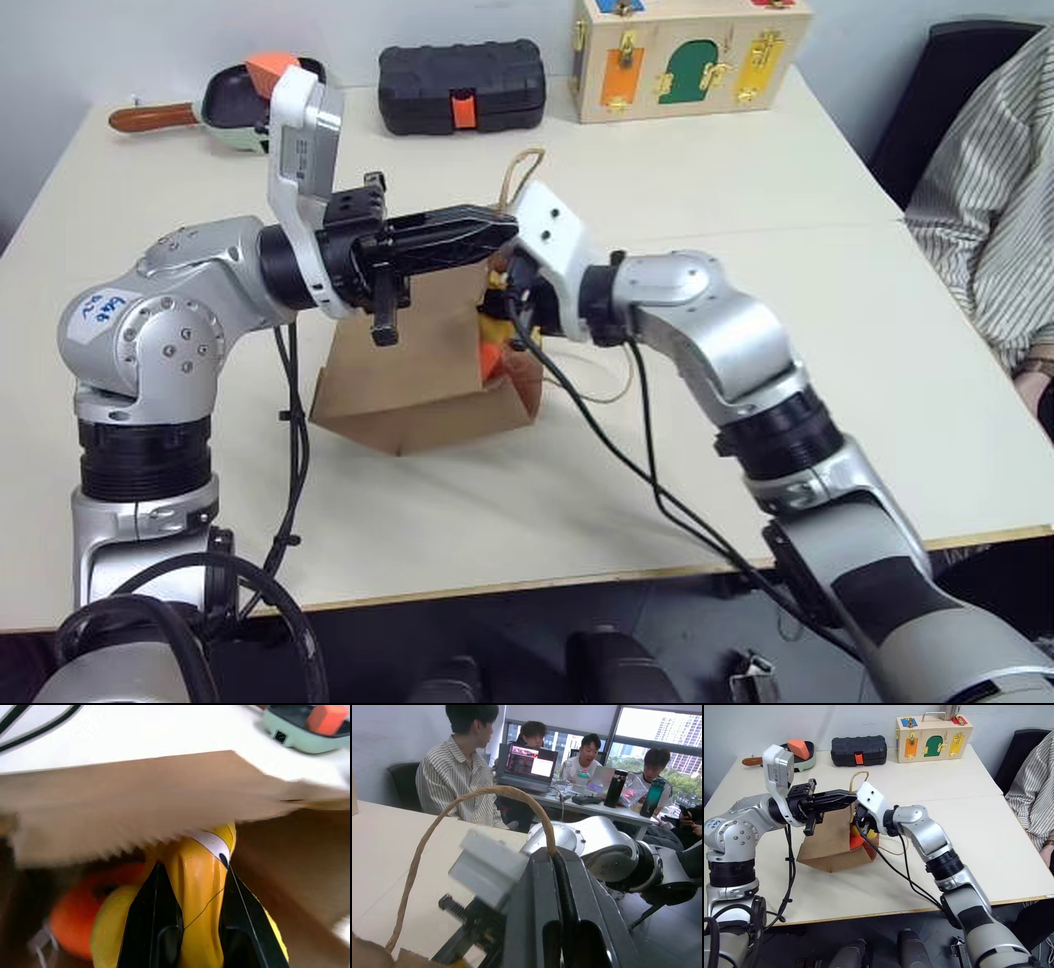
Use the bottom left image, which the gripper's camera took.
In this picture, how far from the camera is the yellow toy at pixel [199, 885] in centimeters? around 6.1 cm
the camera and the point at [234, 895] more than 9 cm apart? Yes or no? no
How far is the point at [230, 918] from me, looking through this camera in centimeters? around 5.8 cm
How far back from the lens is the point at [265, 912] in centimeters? around 6.1 cm
